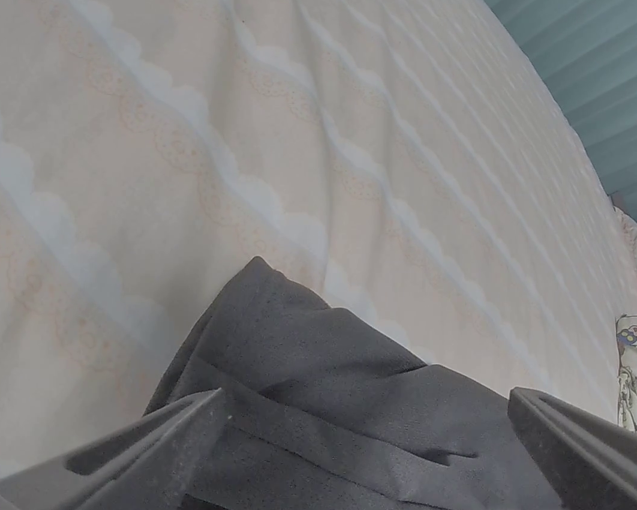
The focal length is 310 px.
Estimate the camera's range to the spot at pixel (609, 345). Around 42.7 centimetres
What's the camera depth reading for the spot at pixel (406, 107)? Around 24.6 centimetres
Say which is nearer to the lens: the spot at pixel (243, 101) or the spot at pixel (472, 303). The spot at pixel (243, 101)
